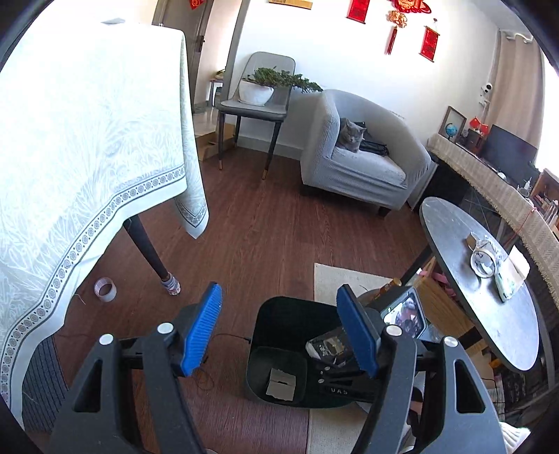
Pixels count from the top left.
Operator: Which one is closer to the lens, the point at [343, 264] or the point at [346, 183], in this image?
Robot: point at [343, 264]
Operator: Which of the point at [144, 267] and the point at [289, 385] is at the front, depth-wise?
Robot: point at [289, 385]
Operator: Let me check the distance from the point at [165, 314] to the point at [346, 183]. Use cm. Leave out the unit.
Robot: 107.1
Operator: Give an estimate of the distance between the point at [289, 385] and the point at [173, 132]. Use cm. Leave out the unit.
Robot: 64.8
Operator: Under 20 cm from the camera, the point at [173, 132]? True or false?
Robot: False.
